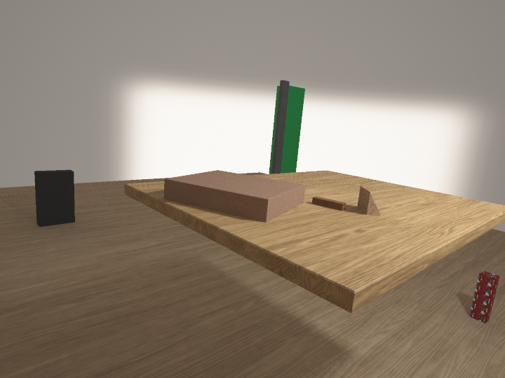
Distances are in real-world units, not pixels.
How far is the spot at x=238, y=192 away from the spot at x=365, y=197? Roughly 0.313m
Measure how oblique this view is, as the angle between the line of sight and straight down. Roughly 78°
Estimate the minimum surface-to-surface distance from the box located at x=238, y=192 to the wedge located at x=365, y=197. Roughly 0.136m
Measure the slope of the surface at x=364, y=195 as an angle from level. Roughly 90°
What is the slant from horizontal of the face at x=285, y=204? Roughly 90°
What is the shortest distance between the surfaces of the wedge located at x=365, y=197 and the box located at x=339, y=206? Roughly 0.040m
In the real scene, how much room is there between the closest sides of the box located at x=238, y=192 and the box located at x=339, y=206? Roughly 0.021m
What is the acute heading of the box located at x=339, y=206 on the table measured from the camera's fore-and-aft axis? Roughly 54°
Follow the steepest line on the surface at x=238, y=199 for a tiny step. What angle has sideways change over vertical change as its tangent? Roughly 0°
